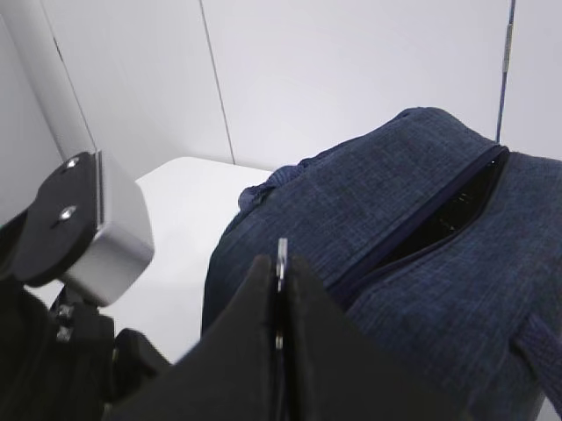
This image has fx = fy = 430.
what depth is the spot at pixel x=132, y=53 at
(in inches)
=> About 30.4 inches.
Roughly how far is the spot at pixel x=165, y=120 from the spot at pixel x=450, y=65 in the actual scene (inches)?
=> About 20.7 inches.
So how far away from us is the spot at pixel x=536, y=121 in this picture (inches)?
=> About 18.2 inches.
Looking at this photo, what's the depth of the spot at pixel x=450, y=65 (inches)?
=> About 19.1 inches.
